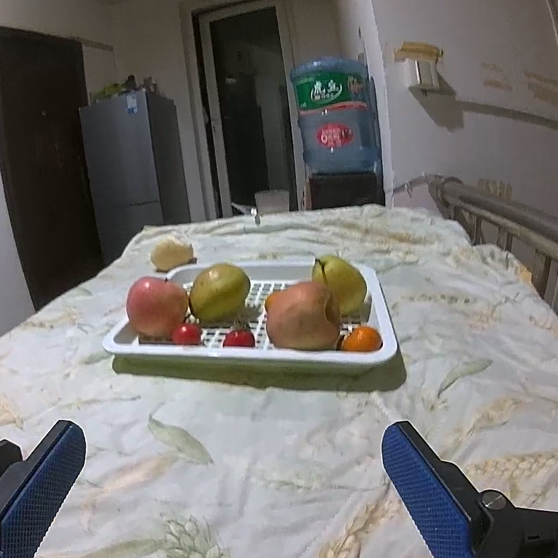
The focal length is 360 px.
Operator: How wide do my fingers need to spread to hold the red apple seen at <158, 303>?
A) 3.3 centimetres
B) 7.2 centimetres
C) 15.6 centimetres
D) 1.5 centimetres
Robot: B) 7.2 centimetres
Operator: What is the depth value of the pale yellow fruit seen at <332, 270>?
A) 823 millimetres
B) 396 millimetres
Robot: B) 396 millimetres
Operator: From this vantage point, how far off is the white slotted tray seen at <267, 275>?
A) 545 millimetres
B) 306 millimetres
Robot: A) 545 millimetres
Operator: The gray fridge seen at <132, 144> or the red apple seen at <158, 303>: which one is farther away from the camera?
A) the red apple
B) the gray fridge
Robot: B) the gray fridge
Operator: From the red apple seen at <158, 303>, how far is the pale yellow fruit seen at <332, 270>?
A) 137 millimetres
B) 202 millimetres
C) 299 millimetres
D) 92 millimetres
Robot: B) 202 millimetres
